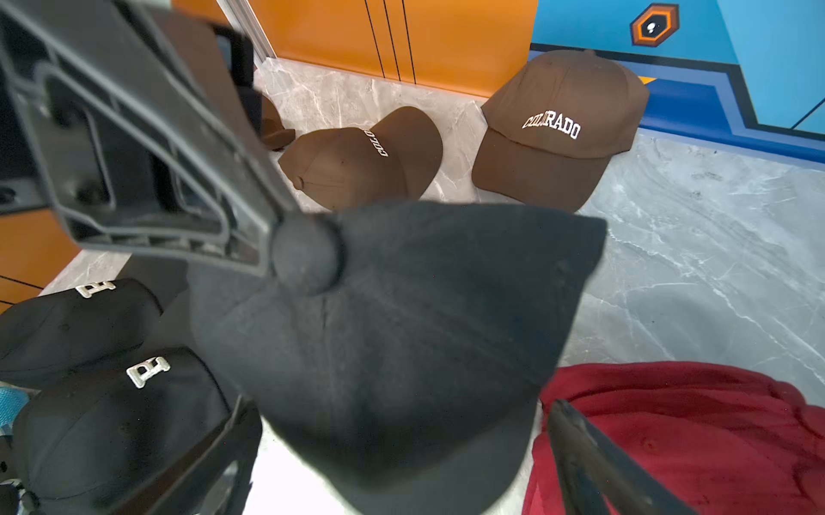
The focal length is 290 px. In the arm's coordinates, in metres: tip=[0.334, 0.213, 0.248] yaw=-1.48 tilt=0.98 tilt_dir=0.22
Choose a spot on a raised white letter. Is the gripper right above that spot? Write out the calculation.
Raised white letter: at (147, 370)
Spot straight below the gripper: (446, 422)
Gap right in the image ~ -0.305 m
Gap up in the image ~ 0.041 m
Image right, in the arm's axes = (cos(yaw), sin(yaw)) = (cos(-1.48), sin(-1.48)) = (0.091, -0.996)
Image up, in the arm's axes = (-sin(yaw), cos(yaw)) = (0.996, 0.091)
Move = gap right * image right + gap up * image up = -0.305 * (0.091, -0.996) + 0.041 * (0.996, 0.091) = (0.013, 0.308) m
New position = tip + move = (0.334, 0.213) + (0.013, 0.308) = (0.347, 0.521) m
Length of the move = sqrt(0.013**2 + 0.308**2) = 0.308 m
Lined up (within 0.02 m)? 0.308 >= 0.02, so no
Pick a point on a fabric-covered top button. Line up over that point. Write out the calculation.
Fabric-covered top button: at (306, 253)
Spot straight below the gripper: (446, 422)
Gap right in the image ~ -0.009 m
Gap up in the image ~ 0.026 m
Image right, in the arm's axes = (cos(yaw), sin(yaw)) = (cos(-1.48), sin(-1.48)) = (0.091, -0.996)
Image up, in the arm's axes = (-sin(yaw), cos(yaw)) = (0.996, 0.091)
Move = gap right * image right + gap up * image up = -0.009 * (0.091, -0.996) + 0.026 * (0.996, 0.091) = (0.025, 0.011) m
New position = tip + move = (0.334, 0.213) + (0.025, 0.011) = (0.359, 0.224) m
Length of the move = sqrt(0.025**2 + 0.011**2) = 0.027 m
Lined up to begin with (within 0.02 m)? 0.027 >= 0.02, so no
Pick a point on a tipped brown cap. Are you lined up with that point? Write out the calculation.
Tipped brown cap: at (362, 161)
Spot straight below the gripper: (446, 422)
Gap right in the image ~ -0.084 m
Gap up in the image ~ 0.270 m
Image right, in the arm's axes = (cos(yaw), sin(yaw)) = (cos(-1.48), sin(-1.48)) = (0.091, -0.996)
Image up, in the arm's axes = (-sin(yaw), cos(yaw)) = (0.996, 0.091)
Move = gap right * image right + gap up * image up = -0.084 * (0.091, -0.996) + 0.270 * (0.996, 0.091) = (0.261, 0.108) m
New position = tip + move = (0.334, 0.213) + (0.261, 0.108) = (0.595, 0.321) m
Length of the move = sqrt(0.261**2 + 0.108**2) = 0.282 m
Lined up (within 0.02 m)? 0.282 >= 0.02, so no
